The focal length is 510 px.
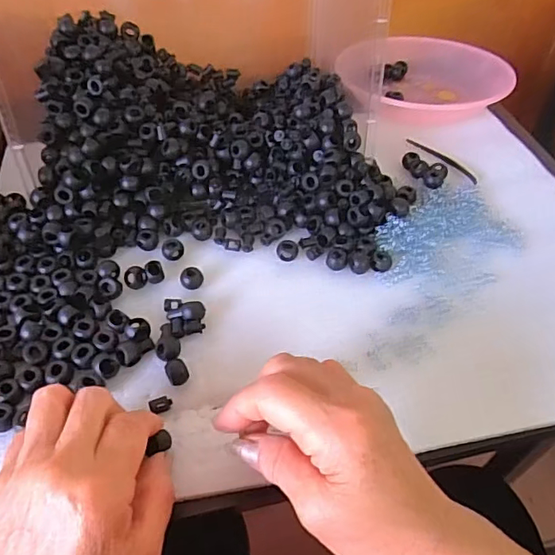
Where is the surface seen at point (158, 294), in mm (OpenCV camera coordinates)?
(-91, 13, 389)

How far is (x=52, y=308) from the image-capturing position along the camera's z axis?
36.6 cm

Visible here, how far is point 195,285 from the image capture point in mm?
396

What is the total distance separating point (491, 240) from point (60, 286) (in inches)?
13.70

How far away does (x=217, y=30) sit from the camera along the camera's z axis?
19.60 inches

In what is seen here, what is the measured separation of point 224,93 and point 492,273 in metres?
0.318

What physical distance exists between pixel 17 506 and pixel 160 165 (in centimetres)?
28.6

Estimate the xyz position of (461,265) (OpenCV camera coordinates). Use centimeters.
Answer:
(14.8, -1.0, 41.1)

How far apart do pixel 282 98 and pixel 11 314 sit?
318 mm

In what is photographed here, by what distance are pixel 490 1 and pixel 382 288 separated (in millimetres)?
653

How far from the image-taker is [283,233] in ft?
1.414

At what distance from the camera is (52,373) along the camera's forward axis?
336mm

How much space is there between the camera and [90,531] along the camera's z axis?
224mm

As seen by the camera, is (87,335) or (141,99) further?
(141,99)

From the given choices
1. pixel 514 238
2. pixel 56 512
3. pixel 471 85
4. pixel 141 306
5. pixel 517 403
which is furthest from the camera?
pixel 471 85

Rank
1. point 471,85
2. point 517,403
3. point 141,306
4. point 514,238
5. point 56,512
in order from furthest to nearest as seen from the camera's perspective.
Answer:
point 471,85 > point 514,238 > point 141,306 > point 517,403 > point 56,512

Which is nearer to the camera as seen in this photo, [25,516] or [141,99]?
[25,516]

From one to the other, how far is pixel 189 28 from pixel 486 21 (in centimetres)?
56.1

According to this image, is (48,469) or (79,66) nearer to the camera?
(48,469)

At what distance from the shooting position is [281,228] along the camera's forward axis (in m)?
0.431

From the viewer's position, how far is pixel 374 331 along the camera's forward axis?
1.220 feet

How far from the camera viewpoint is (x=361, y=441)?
0.740ft

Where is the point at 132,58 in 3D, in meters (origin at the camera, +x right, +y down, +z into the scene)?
(-0.132, -0.200, 0.465)
